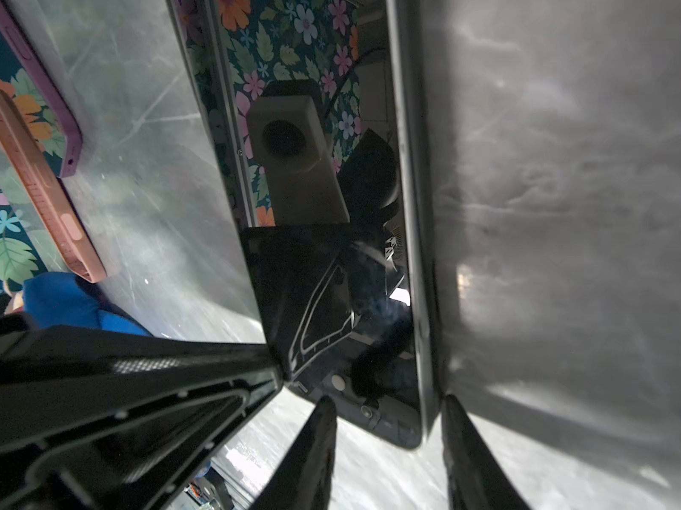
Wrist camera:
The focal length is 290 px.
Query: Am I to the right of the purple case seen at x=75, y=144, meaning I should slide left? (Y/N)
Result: Y.
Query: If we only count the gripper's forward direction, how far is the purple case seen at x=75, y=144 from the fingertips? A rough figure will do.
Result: Around 13 centimetres to go.
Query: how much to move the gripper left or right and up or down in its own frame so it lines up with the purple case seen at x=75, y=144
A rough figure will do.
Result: Go 19 centimetres left and 6 centimetres up.
